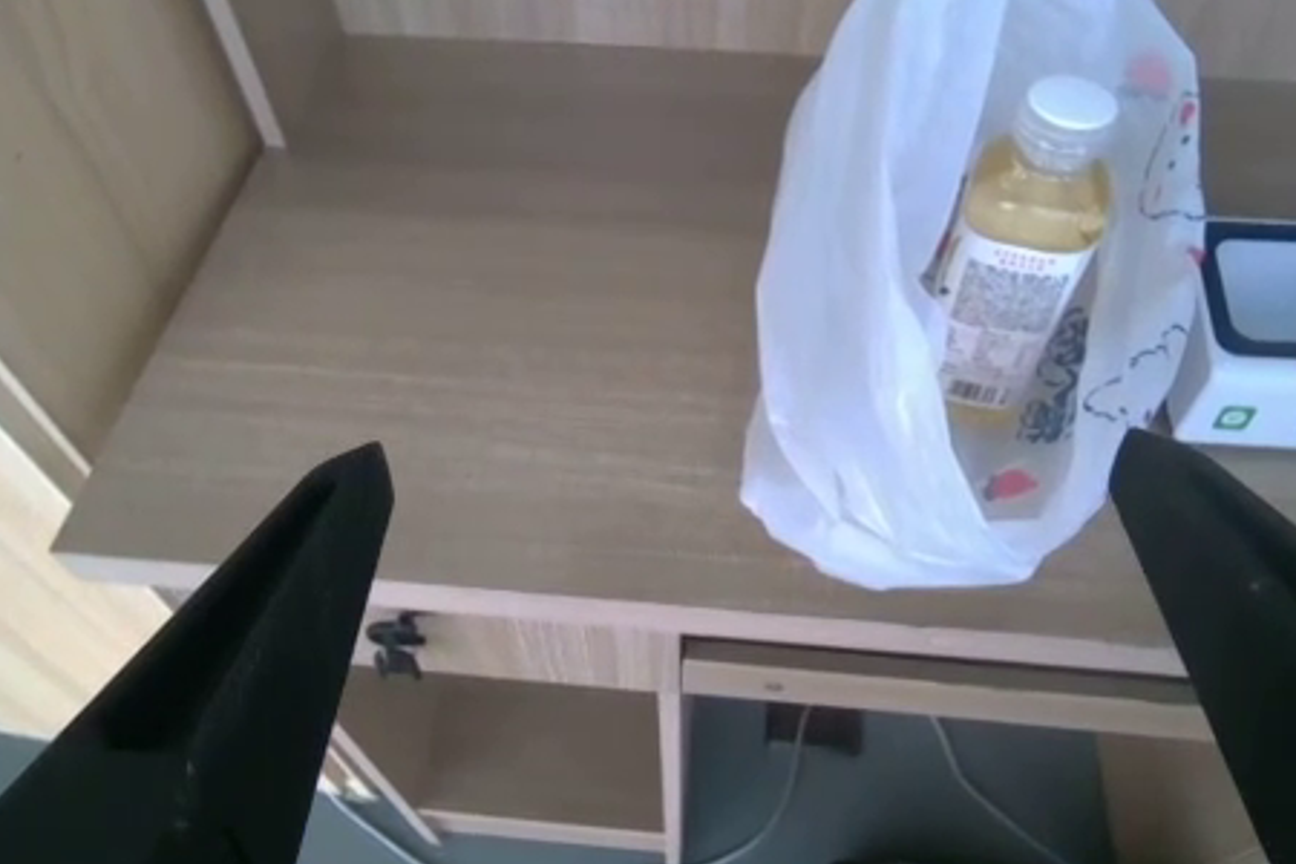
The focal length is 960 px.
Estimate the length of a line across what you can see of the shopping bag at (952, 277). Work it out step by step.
Physical size ≈ 19.6 cm
Edges: (765, 262), (1198, 298)
Size in the image = √((1198 - 765)² + (298 - 262)²) = 434 px
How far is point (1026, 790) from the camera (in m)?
1.076
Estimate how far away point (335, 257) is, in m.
0.571
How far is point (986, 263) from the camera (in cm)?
42.2
